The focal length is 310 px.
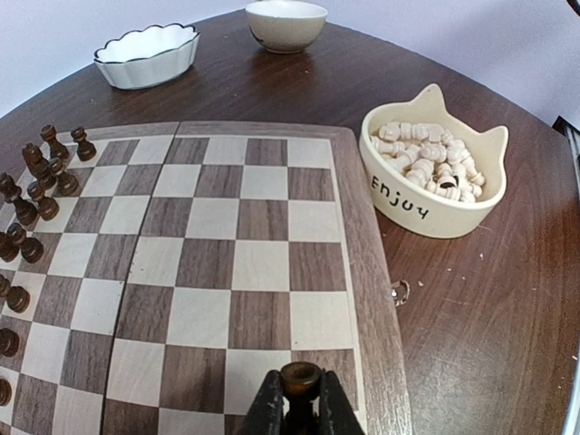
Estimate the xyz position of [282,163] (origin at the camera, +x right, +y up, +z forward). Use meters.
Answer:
(-0.011, 0.043, 0.208)

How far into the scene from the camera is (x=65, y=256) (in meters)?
0.15

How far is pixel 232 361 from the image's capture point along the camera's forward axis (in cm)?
12.8

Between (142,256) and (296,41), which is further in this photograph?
(296,41)

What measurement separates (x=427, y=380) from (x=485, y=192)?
0.522ft

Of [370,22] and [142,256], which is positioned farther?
[370,22]

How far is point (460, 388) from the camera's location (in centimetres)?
14.6

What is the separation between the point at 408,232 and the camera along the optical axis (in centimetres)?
21.3

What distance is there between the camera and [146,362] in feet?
0.40

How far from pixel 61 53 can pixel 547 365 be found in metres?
0.70

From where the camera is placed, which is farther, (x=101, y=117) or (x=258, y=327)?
(x=101, y=117)

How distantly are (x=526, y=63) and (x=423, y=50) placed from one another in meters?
0.20

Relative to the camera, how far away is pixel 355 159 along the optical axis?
0.22m

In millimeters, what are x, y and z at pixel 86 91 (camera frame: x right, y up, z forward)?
(-282, 179, 312)

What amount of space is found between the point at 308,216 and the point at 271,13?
1.261 ft

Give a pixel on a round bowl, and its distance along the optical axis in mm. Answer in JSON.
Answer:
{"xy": [285, 22], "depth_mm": 327}

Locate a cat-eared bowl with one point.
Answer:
(435, 186)

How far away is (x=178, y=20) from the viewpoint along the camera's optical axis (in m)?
0.48

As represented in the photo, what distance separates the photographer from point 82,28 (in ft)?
1.11
